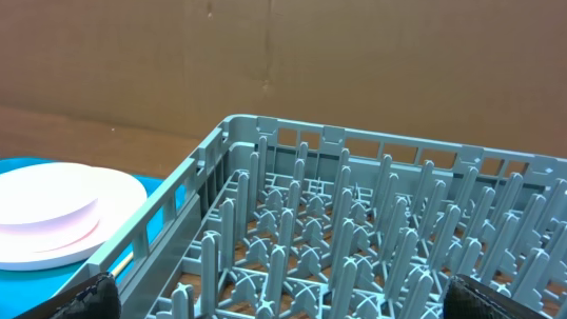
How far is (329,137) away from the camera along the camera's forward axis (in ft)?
1.558

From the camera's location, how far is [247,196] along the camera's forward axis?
1.165 ft

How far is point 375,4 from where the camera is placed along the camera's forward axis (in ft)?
1.654

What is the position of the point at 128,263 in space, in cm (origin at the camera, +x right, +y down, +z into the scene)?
(-12.3, 8.3, 26.7)

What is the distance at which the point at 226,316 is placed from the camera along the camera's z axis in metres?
0.273

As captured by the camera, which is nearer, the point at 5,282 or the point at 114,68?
the point at 5,282

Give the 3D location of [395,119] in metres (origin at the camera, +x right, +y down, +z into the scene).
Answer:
(0.183, -0.065, 0.561)

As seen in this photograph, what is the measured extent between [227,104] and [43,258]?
381 mm

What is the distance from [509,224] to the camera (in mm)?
315

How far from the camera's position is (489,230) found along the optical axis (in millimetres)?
403

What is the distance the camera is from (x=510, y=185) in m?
0.414

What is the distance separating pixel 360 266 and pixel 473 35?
14.98 inches

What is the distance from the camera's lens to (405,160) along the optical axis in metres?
0.518

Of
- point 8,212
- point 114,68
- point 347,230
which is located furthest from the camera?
point 114,68

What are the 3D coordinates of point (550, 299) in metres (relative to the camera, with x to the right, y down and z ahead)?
(0.266, 0.140, 0.337)

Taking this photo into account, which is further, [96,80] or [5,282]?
[96,80]

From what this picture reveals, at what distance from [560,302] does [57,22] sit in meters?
0.842

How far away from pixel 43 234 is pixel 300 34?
43.2 cm

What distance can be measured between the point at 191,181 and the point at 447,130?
0.415 m

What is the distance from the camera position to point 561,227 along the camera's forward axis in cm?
32.1

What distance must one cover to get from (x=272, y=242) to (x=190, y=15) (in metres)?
0.404

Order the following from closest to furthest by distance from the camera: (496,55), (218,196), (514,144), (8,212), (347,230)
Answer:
(347,230), (8,212), (218,196), (496,55), (514,144)

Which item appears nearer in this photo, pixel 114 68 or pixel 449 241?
pixel 449 241
